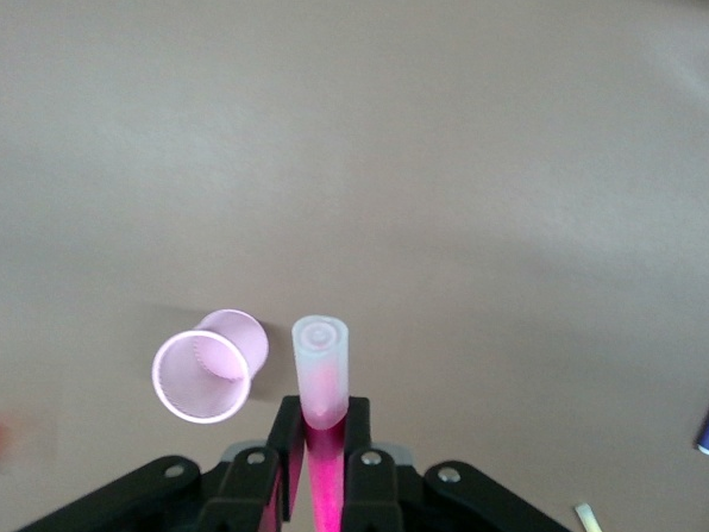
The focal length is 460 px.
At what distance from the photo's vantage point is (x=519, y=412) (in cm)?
52.2

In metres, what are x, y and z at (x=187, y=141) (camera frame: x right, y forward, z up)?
(-0.178, 0.489, 0.133)

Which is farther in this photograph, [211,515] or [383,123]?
[383,123]

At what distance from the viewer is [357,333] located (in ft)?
1.69

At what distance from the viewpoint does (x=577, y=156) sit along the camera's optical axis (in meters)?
0.48

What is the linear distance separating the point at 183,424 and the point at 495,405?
36.1 centimetres

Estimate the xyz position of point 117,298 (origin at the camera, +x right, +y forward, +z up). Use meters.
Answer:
(-0.267, 0.516, -0.036)

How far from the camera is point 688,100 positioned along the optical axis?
0.47 meters

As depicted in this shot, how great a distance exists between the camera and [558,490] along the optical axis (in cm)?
53.4

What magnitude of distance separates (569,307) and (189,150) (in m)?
0.45

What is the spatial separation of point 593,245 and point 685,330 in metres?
0.14

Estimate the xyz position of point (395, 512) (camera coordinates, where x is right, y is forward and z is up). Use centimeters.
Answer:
(0.8, 9.1, -4.9)

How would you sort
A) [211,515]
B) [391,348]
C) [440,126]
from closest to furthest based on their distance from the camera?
[211,515] → [440,126] → [391,348]

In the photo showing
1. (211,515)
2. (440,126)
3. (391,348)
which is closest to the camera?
(211,515)

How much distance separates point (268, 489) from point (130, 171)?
476mm

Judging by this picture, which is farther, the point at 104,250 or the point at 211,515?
the point at 104,250

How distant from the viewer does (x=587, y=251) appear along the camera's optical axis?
0.49 metres

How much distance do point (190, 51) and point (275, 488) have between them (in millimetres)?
483

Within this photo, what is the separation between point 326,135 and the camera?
48.5 cm

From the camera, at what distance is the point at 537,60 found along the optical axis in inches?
18.43

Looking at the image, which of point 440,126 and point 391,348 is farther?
point 391,348

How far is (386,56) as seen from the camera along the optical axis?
18.58 inches

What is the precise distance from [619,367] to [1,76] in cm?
74.0
